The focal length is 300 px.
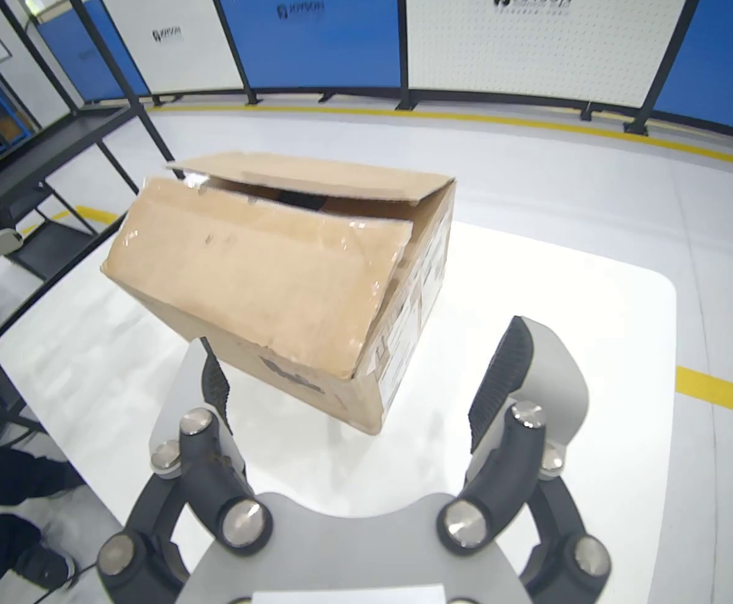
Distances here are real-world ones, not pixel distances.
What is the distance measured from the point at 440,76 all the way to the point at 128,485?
2566 mm

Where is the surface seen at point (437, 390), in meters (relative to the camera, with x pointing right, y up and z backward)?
(0.081, -0.105, -0.340)

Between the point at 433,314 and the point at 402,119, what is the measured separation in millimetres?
2204

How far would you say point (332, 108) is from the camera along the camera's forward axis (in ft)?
7.903

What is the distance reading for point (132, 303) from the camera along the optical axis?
1.692 ft

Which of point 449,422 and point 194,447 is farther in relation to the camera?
point 449,422

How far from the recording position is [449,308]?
40.2 centimetres

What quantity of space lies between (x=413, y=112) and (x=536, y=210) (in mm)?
1334

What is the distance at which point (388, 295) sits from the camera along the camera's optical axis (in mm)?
232

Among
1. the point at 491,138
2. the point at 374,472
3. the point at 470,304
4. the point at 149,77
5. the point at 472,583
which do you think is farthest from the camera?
the point at 149,77

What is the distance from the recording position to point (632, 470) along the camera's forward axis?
0.262 metres

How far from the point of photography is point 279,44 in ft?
7.366

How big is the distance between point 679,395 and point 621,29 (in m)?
1.912

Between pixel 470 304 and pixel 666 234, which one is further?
pixel 666 234

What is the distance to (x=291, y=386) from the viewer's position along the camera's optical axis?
0.323 meters

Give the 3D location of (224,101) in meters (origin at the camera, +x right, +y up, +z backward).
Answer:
(-1.371, 1.918, -2.819)

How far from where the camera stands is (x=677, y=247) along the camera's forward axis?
3.760 ft

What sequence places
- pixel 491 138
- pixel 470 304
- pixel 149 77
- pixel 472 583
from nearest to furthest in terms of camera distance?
pixel 472 583 → pixel 470 304 → pixel 491 138 → pixel 149 77

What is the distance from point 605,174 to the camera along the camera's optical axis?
1.486 meters

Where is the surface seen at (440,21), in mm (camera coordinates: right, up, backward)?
(458, 1751, -1761)

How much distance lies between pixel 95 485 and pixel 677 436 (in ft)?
4.040

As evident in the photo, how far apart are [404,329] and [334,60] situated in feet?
8.791

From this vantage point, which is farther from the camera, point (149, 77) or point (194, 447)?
point (149, 77)
